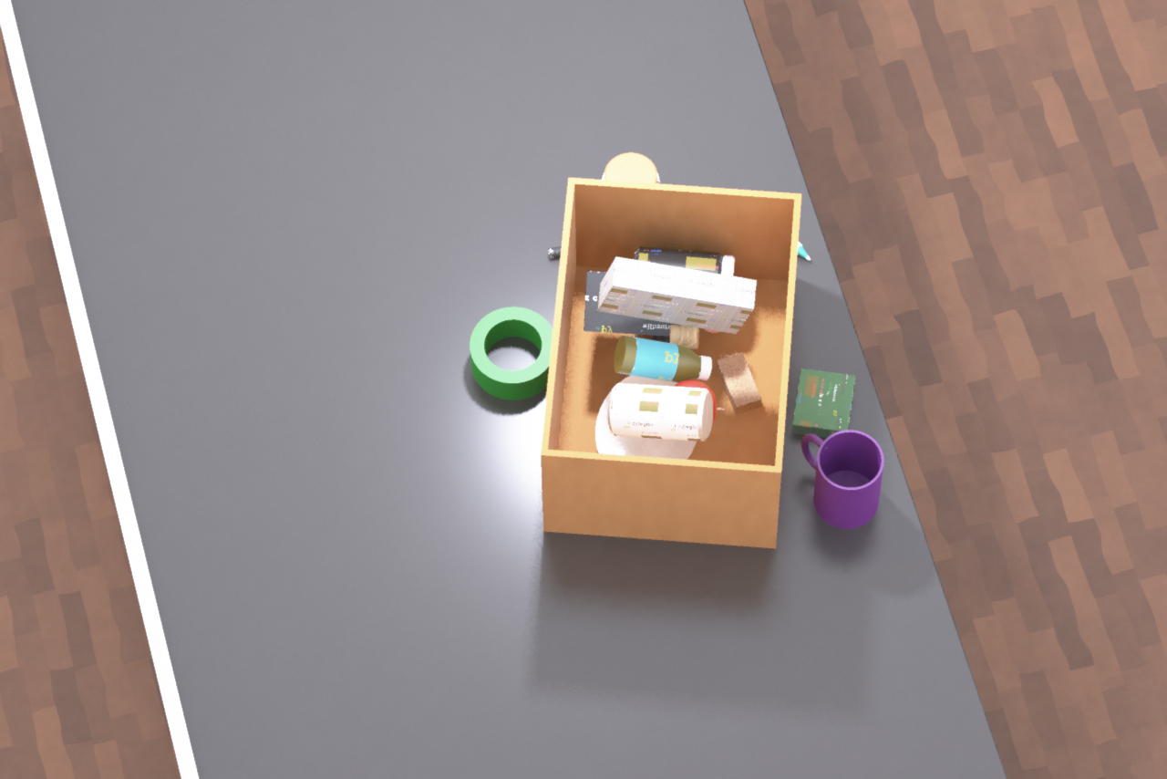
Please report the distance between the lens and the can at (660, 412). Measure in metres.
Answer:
I'd say 5.24 meters.
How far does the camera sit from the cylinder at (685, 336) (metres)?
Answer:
It's about 5.36 meters away.
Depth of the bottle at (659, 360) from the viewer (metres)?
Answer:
5.31 meters.
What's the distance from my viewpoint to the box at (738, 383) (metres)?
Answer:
About 5.48 meters from the camera.
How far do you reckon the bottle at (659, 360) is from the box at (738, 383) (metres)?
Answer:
0.20 meters
